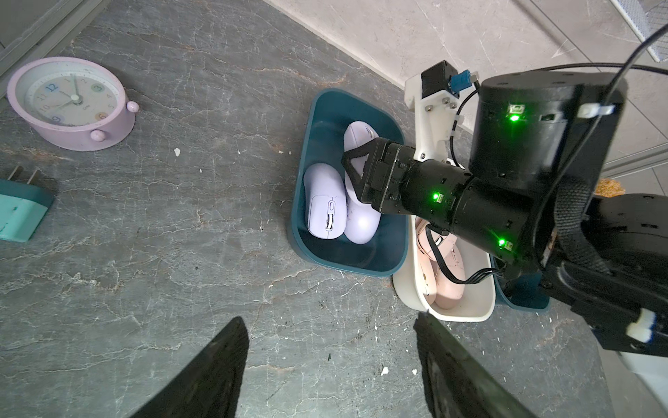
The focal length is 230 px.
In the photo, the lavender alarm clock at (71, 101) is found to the left of the gripper.
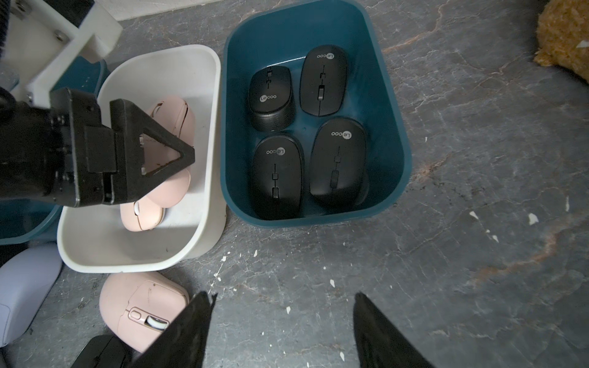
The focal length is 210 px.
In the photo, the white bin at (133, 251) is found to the left of the gripper.
